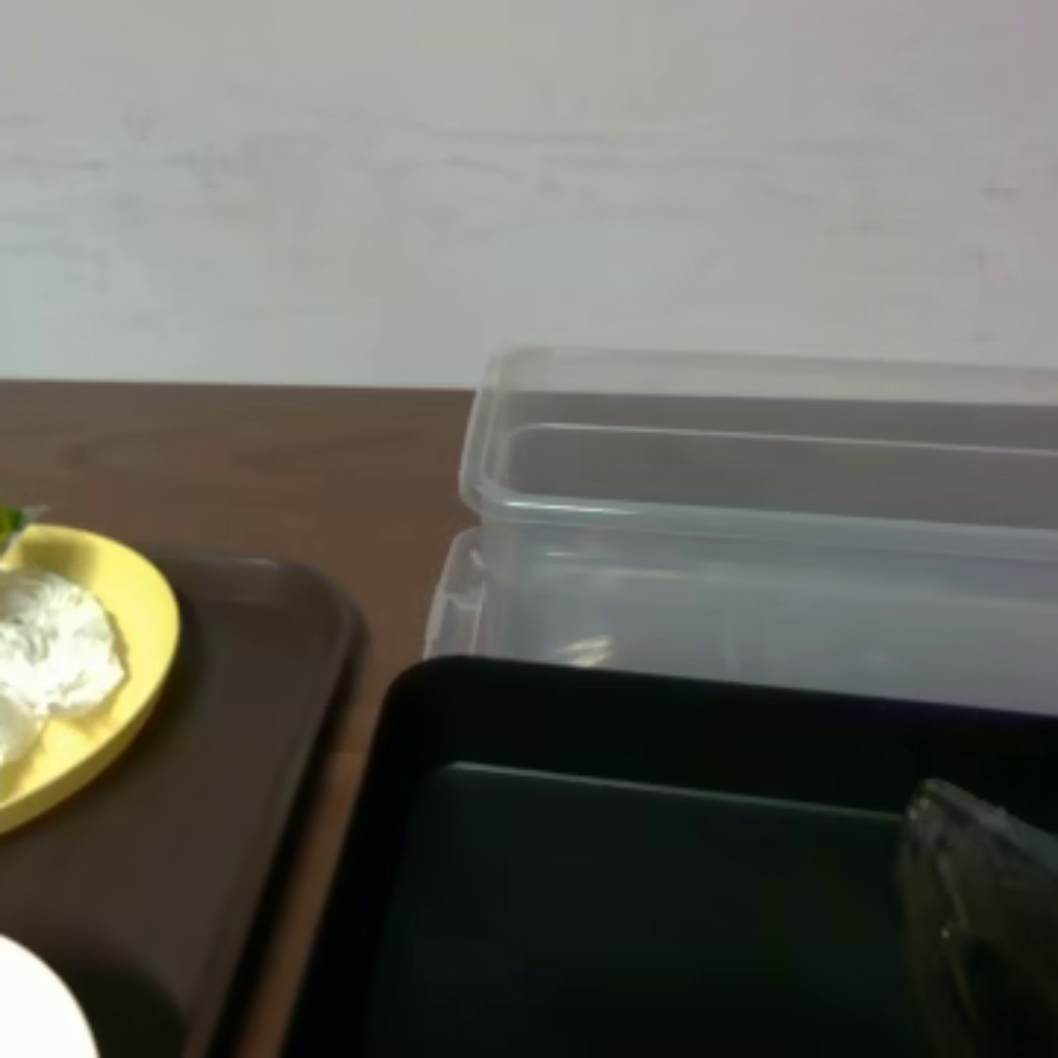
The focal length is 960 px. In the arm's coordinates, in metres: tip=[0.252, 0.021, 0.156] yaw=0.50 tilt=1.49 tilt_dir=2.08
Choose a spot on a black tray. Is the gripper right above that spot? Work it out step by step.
Black tray: pixel (612, 894)
Going straight down, the gripper lands: below the image
Gap right in the image ≈ 0.055 m
Gap up in the image ≈ 0.128 m
Image right, in the arm's axes = (cos(yaw), sin(yaw)) = (cos(0.50), sin(0.50)) = (0.878, 0.479)
Image up, in the arm's axes = (-sin(yaw), cos(yaw)) = (-0.479, 0.878)
Move = gap right × image right + gap up × image up = 0.055 × (0.878, 0.479) + 0.128 × (-0.479, 0.878) = (-0.013, 0.139) m
Goal = tip + move = (0.252, 0.021) + (-0.013, 0.139) = (0.239, 0.160) m
Length of the move = √((-0.013)² + 0.139²) = 0.140 m
Lined up (within 0.02 m)? 0.140 ≥ 0.02, so no
